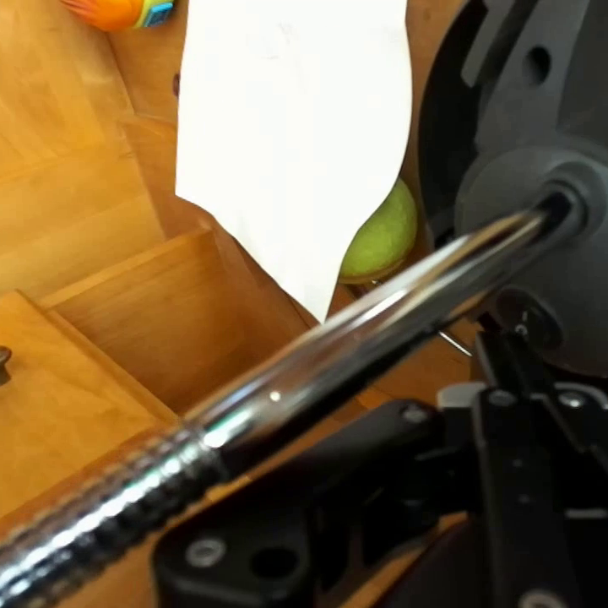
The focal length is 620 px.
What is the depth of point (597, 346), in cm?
16.7
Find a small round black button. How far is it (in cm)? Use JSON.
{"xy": [535, 319], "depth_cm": 17.4}
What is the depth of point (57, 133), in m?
0.497
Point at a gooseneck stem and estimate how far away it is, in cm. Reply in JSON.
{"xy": [364, 342], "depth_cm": 11.1}
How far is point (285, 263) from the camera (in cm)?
30.5
